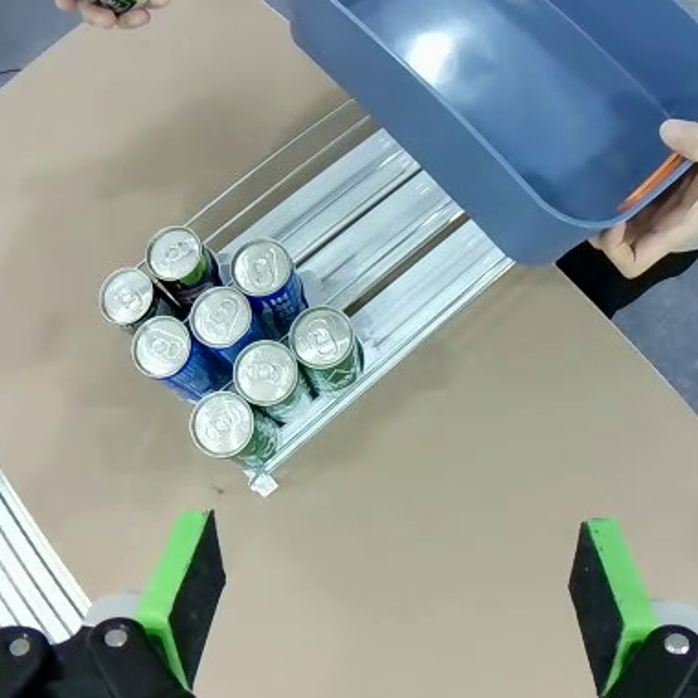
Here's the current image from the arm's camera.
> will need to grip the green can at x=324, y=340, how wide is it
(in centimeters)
4.7 cm
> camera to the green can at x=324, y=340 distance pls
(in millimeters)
516 mm
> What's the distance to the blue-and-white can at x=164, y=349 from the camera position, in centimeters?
51.4 cm
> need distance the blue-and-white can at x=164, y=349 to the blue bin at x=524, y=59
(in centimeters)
36.0 cm
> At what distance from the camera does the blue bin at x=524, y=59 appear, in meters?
0.451 m
